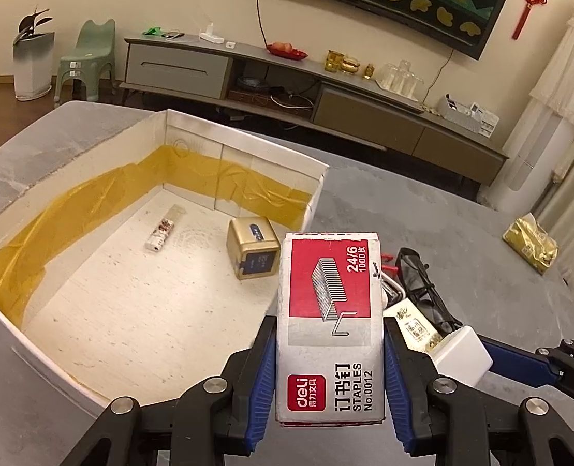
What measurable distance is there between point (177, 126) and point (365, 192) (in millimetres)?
356

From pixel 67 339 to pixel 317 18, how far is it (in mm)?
1853

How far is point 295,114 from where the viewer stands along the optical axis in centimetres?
160.9

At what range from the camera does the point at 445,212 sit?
0.60m

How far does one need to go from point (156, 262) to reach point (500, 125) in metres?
2.25

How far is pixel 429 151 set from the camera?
62.29 inches

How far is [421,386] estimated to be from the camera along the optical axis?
0.238 ft

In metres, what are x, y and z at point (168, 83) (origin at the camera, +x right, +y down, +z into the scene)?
(-0.663, -0.803, 1.507)

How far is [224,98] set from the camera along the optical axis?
156.6 cm

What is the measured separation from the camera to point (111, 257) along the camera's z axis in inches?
12.85

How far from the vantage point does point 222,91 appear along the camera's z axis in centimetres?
153.3

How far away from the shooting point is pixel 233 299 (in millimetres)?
328

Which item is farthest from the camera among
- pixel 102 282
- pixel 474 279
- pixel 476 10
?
pixel 476 10

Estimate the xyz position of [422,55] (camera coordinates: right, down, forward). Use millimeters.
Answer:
(767, -1072, 1554)

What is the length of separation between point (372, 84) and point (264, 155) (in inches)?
60.35

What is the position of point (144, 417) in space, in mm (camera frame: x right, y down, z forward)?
(-40, 49, 69)

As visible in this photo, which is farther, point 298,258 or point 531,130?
point 531,130

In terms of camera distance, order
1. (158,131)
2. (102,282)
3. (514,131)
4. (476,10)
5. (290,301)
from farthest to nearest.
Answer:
(514,131) → (476,10) → (158,131) → (102,282) → (290,301)

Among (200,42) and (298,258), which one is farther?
(200,42)

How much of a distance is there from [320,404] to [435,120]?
5.817 ft

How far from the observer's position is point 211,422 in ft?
0.21

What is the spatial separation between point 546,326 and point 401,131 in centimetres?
134.0

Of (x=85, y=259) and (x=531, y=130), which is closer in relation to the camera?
(x=85, y=259)
